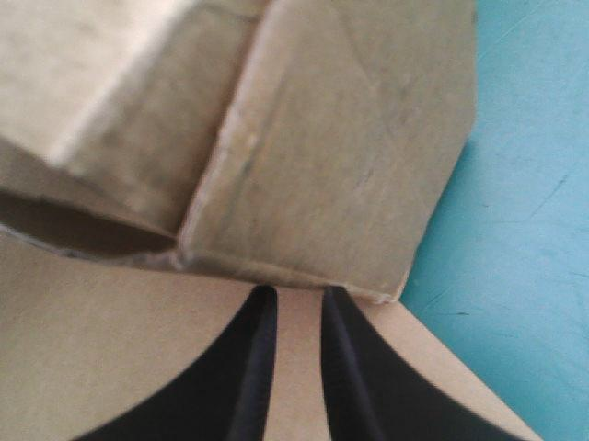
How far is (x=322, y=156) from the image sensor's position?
0.347 ft

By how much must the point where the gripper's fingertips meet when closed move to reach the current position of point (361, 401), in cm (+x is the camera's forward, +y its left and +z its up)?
(-5.2, -0.9, 0.1)

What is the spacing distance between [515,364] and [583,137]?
116 millimetres

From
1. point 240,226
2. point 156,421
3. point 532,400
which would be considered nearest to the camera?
point 156,421

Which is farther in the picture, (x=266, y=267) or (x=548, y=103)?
(x=548, y=103)

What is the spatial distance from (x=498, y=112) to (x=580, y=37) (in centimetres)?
5.8

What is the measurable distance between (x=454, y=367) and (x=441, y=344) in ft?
0.038

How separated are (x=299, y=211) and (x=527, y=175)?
0.565 ft

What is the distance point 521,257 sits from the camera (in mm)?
222

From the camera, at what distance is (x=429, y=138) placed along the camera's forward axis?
0.161 meters

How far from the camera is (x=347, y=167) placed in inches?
4.65

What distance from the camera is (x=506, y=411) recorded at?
0.204 metres

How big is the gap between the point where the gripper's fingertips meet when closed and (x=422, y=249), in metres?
0.134

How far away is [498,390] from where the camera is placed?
209 millimetres

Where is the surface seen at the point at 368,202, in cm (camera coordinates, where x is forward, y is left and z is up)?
(13.9, -2.3, -0.1)

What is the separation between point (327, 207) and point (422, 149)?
6.0 centimetres

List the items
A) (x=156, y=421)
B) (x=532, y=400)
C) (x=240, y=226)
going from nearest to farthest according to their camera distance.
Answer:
(x=156, y=421)
(x=240, y=226)
(x=532, y=400)

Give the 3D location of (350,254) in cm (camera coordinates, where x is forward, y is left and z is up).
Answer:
(14.3, -1.8, -1.8)

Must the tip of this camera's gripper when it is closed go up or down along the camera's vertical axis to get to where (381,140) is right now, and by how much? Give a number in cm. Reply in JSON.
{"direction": "up", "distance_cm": 4.9}

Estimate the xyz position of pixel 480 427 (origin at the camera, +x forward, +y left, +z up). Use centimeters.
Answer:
(6.3, -2.6, -3.1)

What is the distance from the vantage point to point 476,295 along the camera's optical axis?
224mm

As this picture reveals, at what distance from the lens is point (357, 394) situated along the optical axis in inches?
2.84

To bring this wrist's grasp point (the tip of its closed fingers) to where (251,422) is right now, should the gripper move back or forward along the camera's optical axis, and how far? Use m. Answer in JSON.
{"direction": "back", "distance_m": 0.052}

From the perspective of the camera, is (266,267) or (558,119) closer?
(266,267)

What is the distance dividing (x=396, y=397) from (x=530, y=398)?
17.0 centimetres

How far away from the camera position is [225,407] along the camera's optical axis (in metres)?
0.067

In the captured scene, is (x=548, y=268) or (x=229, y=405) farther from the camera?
(x=548, y=268)
